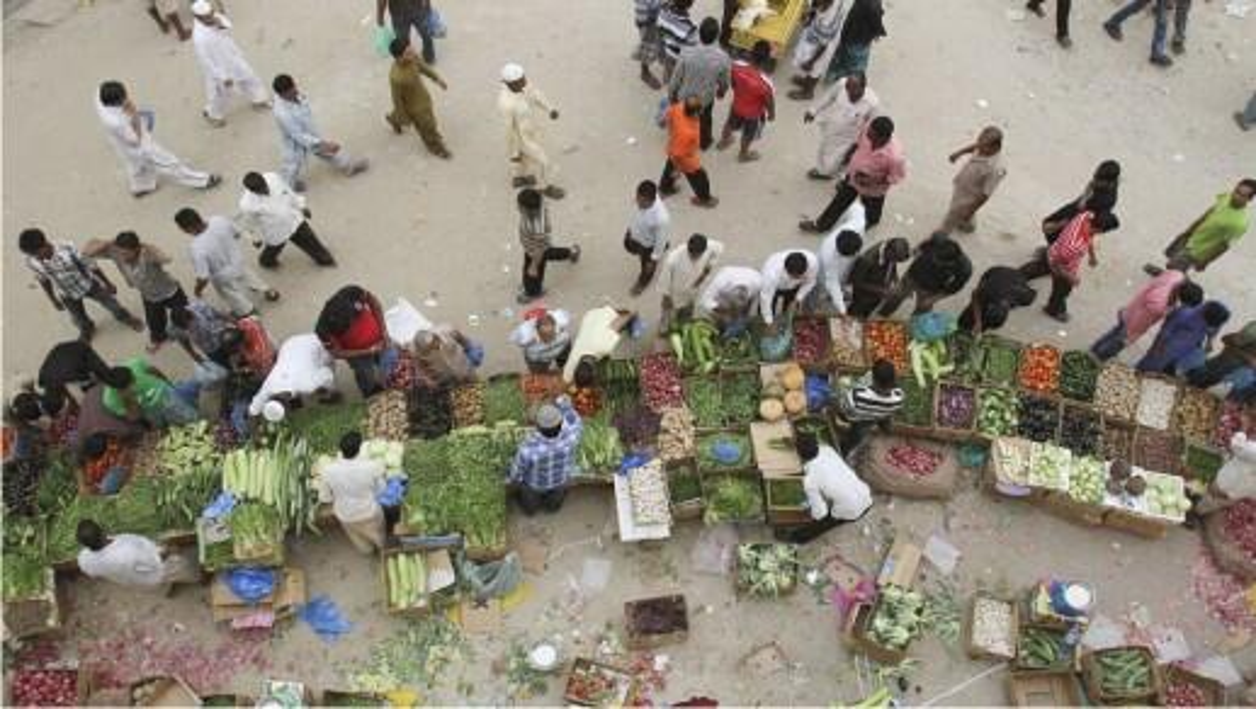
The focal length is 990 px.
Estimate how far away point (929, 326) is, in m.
8.859
